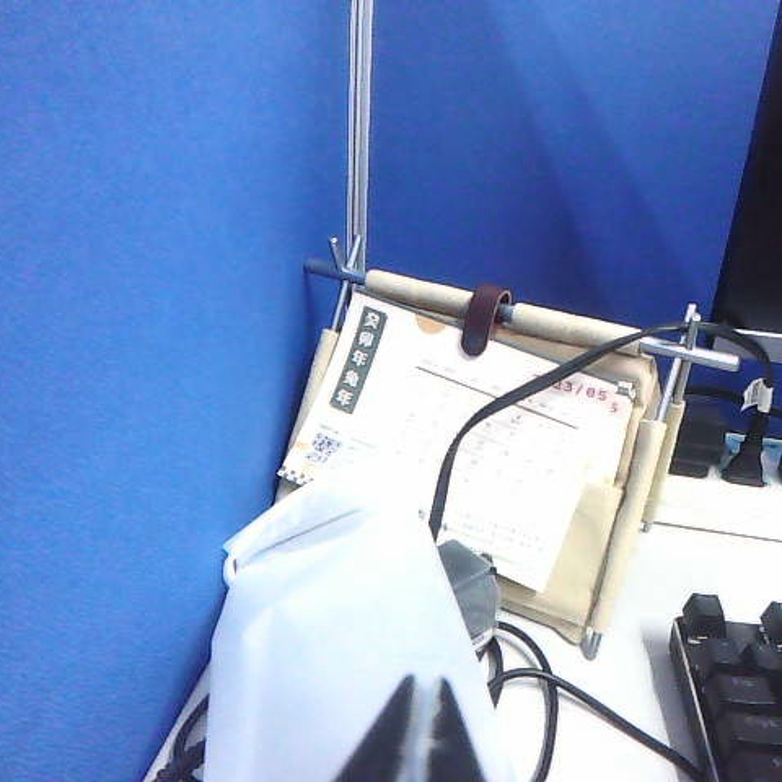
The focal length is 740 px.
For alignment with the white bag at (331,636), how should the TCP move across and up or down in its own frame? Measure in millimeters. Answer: Left 54 mm, down 136 mm.
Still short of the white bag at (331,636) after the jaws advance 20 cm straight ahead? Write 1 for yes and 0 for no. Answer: 0
